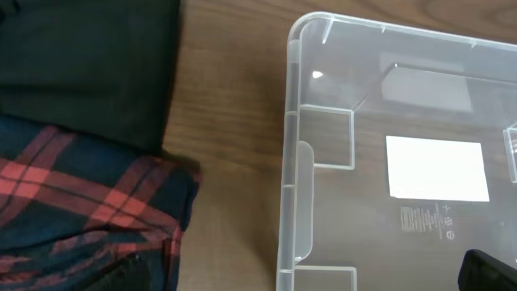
Prompt: Turned upside down, would this picture show the plaid at (83, 202) on the gripper's right?
Response: yes

Prompt: If the plaid at (83, 202) were pushed sideways toward the image's middle, would it go left or right?
Response: right

